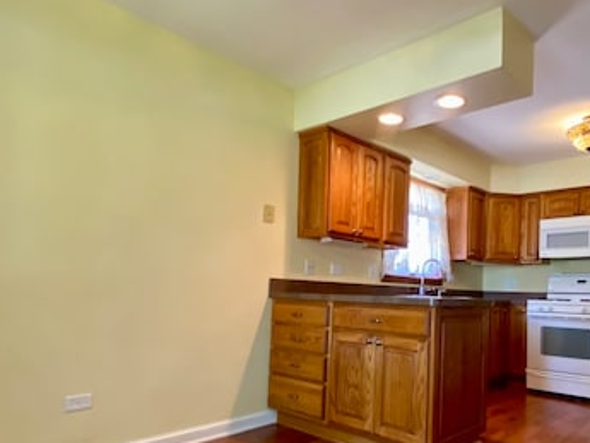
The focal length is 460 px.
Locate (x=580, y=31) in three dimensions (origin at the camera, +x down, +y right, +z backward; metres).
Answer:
(-1.08, 1.63, -2.53)

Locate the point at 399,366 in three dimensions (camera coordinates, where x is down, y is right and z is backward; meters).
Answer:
(0.82, 0.59, -2.46)

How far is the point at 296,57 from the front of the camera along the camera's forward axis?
129 inches

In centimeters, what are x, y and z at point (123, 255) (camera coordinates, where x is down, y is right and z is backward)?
(22, -92, -286)

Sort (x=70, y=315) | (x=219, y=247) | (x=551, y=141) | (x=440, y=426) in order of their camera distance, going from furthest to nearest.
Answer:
(x=551, y=141) > (x=219, y=247) > (x=70, y=315) > (x=440, y=426)

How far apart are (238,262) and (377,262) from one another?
1.40 meters

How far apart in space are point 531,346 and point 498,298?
89cm

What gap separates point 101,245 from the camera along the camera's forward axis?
2.80 m

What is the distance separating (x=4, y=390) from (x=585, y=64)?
148 inches

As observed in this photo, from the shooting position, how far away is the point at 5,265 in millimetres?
2532

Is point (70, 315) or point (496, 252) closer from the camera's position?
point (70, 315)

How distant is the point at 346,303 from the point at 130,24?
2021 millimetres

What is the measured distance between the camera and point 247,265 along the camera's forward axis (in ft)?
11.0

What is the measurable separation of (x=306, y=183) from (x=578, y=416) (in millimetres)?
2870

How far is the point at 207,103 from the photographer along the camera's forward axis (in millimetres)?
3291

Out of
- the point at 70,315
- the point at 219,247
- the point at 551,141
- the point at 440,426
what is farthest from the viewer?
the point at 551,141

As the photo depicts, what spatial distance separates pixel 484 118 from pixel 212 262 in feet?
8.32

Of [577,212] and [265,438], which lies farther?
[577,212]

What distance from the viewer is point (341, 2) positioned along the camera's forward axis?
103 inches

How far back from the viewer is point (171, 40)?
10.5 feet

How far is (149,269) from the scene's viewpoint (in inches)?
116

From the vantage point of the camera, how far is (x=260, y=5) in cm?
276
